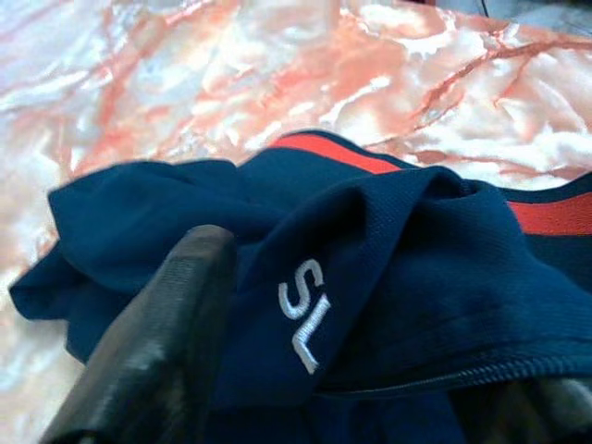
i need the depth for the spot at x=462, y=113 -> Approximately 28 centimeters.
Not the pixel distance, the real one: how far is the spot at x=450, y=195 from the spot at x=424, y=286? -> Close to 3 centimeters.
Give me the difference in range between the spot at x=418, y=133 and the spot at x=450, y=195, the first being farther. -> By about 18 centimeters.
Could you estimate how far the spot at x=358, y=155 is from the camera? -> Estimated at 20 centimeters.
